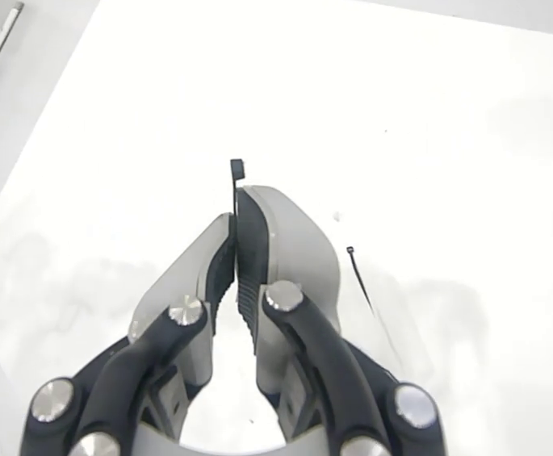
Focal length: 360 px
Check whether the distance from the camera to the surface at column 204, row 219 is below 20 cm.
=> no
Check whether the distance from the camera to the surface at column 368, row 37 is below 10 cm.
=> no
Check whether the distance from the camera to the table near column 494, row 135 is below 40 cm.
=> yes
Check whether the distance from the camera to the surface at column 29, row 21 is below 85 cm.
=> no
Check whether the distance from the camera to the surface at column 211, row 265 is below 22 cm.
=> yes
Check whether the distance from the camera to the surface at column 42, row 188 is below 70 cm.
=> yes
